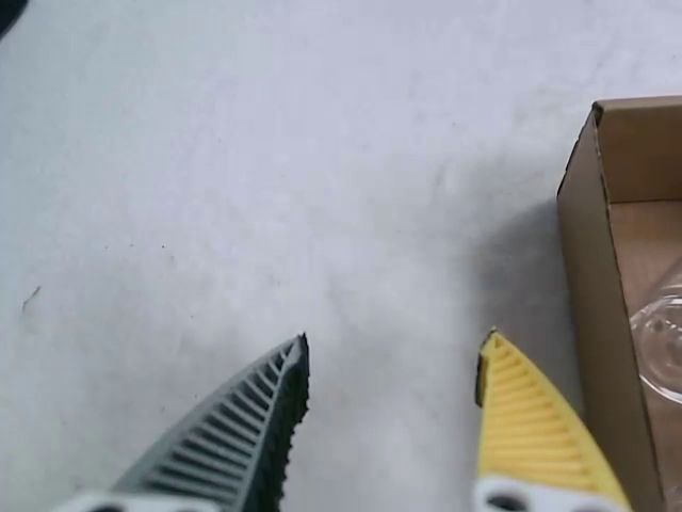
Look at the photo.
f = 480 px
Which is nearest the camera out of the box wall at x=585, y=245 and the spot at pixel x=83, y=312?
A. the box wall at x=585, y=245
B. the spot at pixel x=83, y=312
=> A. the box wall at x=585, y=245
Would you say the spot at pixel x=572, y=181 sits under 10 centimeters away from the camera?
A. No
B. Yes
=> A. No
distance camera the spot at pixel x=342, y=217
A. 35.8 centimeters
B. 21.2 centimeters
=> B. 21.2 centimeters
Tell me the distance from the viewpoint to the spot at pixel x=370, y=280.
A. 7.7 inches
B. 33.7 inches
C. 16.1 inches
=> A. 7.7 inches
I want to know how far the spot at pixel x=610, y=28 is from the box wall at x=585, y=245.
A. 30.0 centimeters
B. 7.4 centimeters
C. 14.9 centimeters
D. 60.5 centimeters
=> C. 14.9 centimeters
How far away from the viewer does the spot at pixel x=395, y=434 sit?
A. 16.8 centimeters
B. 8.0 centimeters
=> A. 16.8 centimeters
